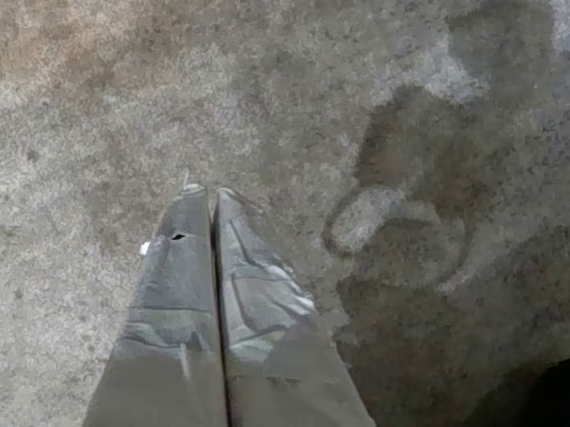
Using depth, how far is the spot at (x=450, y=106) from the spot at (x=106, y=258)? I need it in centimeters. Return JSON.

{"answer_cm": 27.9}

Using depth, how far is the spot at (x=211, y=107) from the spot at (x=539, y=305)? I need it in centimeters. Return JSON.

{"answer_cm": 29.9}

Using depth, how far is the spot at (x=560, y=33) from the spot at (x=349, y=52)? I need it in centimeters. Return JSON.

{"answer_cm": 15.0}

